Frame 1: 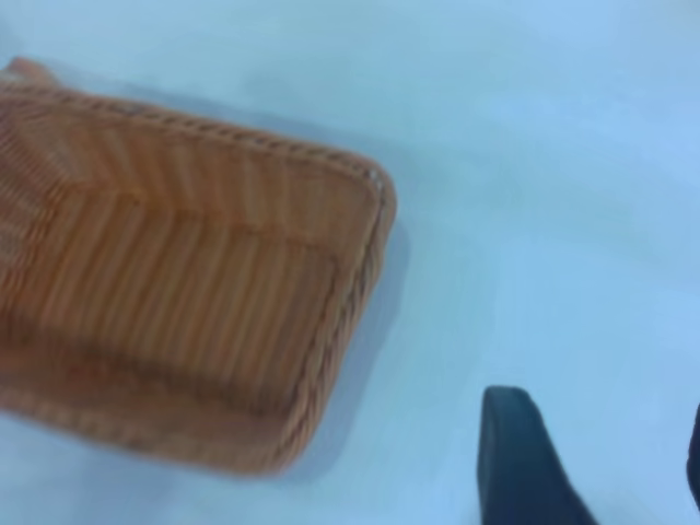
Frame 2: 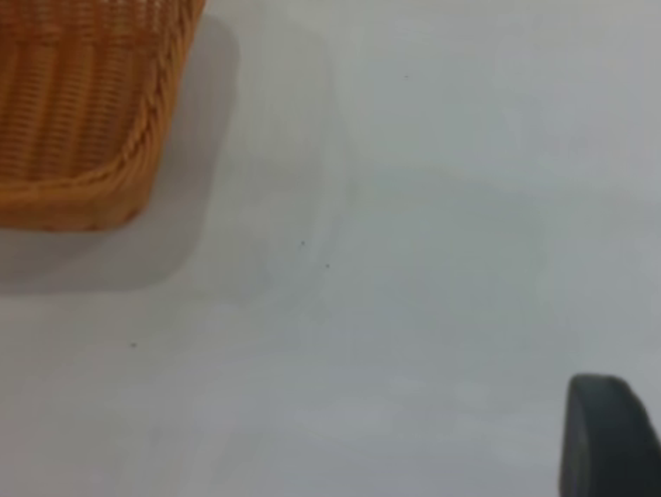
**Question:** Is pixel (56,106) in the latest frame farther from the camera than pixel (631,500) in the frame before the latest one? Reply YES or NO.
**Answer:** YES

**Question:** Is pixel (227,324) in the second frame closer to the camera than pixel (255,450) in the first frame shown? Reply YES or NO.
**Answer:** NO

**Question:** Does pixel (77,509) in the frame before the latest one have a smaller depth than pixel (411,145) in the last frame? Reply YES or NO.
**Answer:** YES

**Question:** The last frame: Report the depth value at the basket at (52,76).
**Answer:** about 20.6 in

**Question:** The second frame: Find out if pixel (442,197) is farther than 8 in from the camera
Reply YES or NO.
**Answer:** YES

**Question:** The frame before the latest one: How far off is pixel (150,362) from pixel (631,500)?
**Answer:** about 12.4 in

